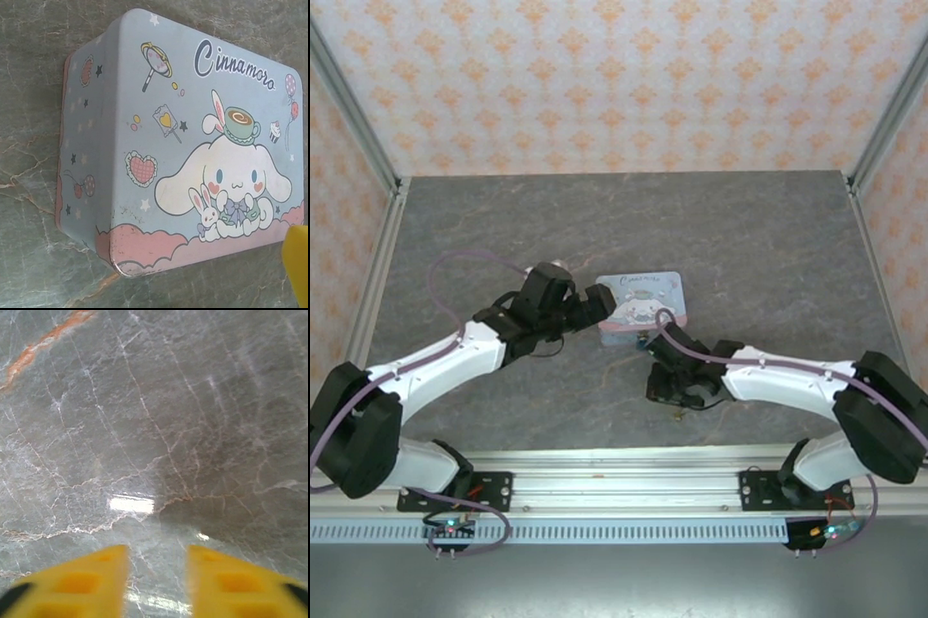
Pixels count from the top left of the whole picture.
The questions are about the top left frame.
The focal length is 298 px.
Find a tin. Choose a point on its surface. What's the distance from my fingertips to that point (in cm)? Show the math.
Where the fingertips would meet: at (135, 238), depth ≈ 9.4 cm
Tin: at (195, 136), depth ≈ 16.3 cm
Ahead = object depth - fingertip depth = 16.3 - 9.4 = 6.9 cm
Right of the fingertips ≈ 3.4 cm
Down from the fingertips ≈ -3.1 cm
Straight-line distance = sqrt(ahead^2 + right^2 + down^2) = sqrt(6.9^2 + 3.4^2 + (-3.1)^2) = 8.3 cm
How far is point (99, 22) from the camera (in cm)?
22.0
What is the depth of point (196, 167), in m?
0.162
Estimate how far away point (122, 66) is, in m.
0.138
